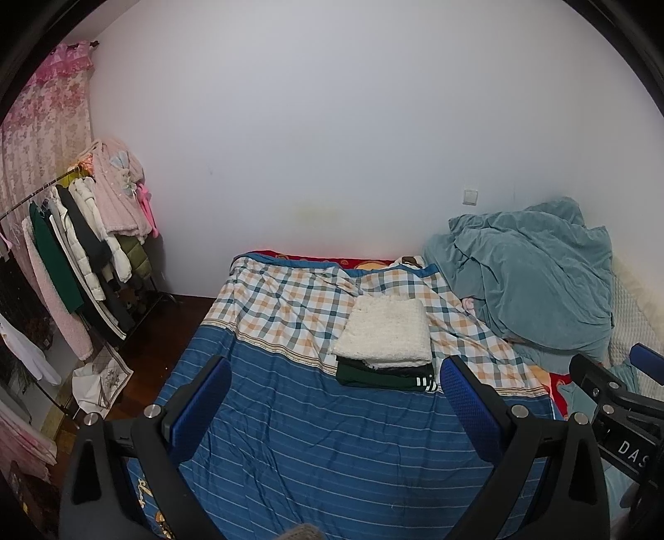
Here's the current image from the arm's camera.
### How far apart are the folded white fluffy garment at (386,332) and the crumpled teal blanket at (535,283) in real space, point to point in cm? Number only.
77.5

### how far away is the spot at (211,125) from the folded dark green garment at (382,376)
Answer in cm. Number only.
169.2

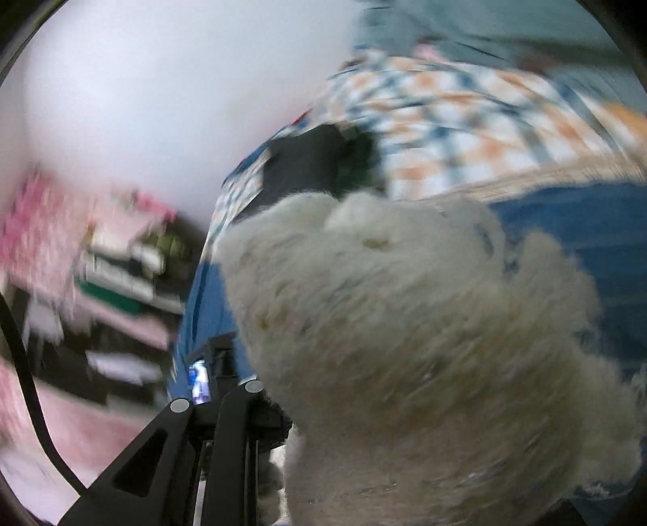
### How far apart are the spot at (132,234) and the spot at (156,172) in real space, point to point in cm? Number only.
47.4

### how far away is the spot at (144,134) from the spot at (196,196)
Answer in cm. Number only.
62.0

